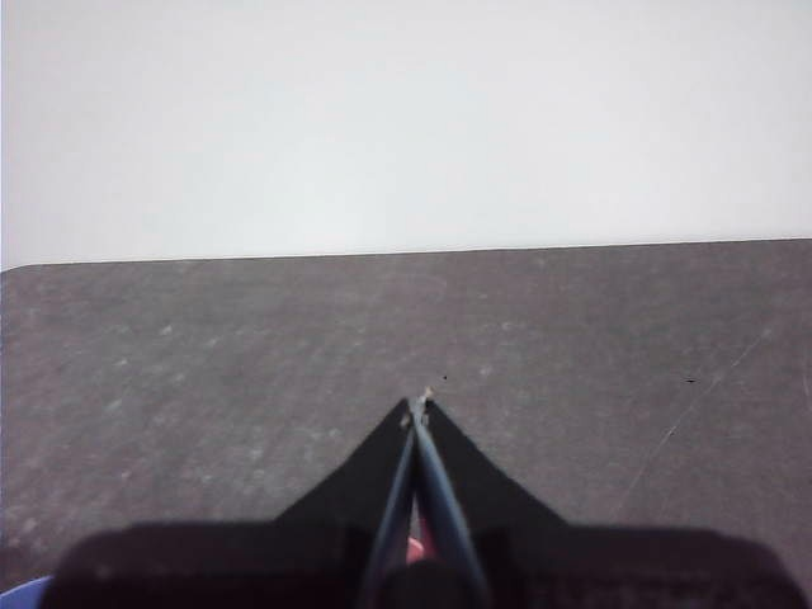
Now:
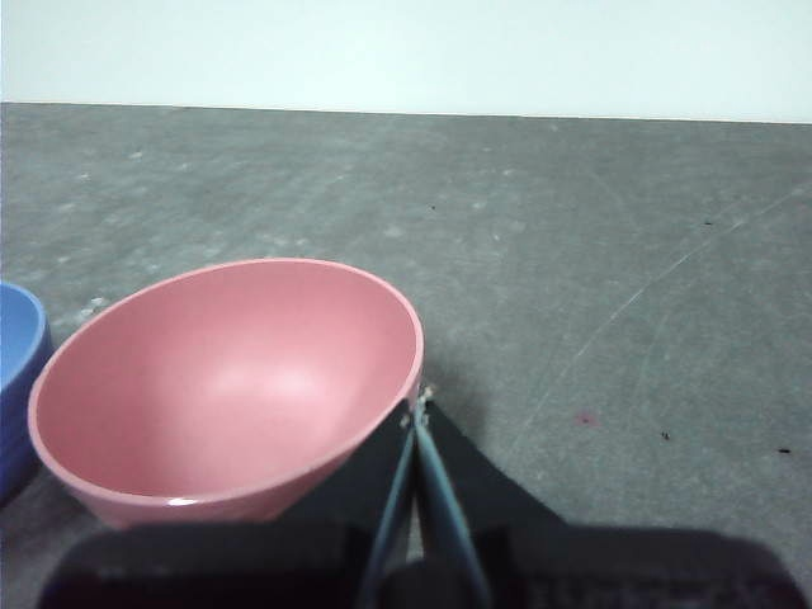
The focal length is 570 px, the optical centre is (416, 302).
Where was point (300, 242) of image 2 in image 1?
[332, 434]
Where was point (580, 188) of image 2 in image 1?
[573, 342]
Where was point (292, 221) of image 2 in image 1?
[322, 406]
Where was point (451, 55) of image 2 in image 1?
[441, 203]
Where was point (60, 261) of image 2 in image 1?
[123, 478]
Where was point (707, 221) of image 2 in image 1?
[689, 378]
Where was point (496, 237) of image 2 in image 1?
[506, 413]
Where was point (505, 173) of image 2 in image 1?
[504, 326]
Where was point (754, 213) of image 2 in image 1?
[730, 365]
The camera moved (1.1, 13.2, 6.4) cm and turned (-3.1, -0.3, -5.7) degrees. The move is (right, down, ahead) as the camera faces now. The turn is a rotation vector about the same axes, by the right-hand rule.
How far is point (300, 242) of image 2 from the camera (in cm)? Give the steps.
Same point in image 1: (332, 434)
Lens distortion: small
With the camera's turn undone = (332, 434) rotated by (3.1, 0.3, 5.7) degrees = (325, 393)
Parallax in y = 393 - 242 = 151 px
Pixels from centre = 393 - 302 = 91 px
Depth = (focal length * move down - pixels from centre * move ahead) / parallax = (570 * 13.2 - 91 * 6.4) / 151 = (7524 - 582.4) / 151 = 6941.6 / 151 = 46.0 cm
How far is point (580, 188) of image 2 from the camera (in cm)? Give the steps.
Same point in image 1: (573, 342)
Lens distortion: small
With the camera's turn undone = (573, 342) rotated by (3.1, 0.3, 5.7) degrees = (573, 327)
Parallax in y = 327 - 188 = 139 px
Pixels from centre = 327 - 302 = 25 px
Depth = (focal length * move down - pixels from centre * move ahead) / parallax = (570 * 13.2 - 25 * 6.4) / 139 = (7524 - 160) / 139 = 7364 / 139 = 53.0 cm
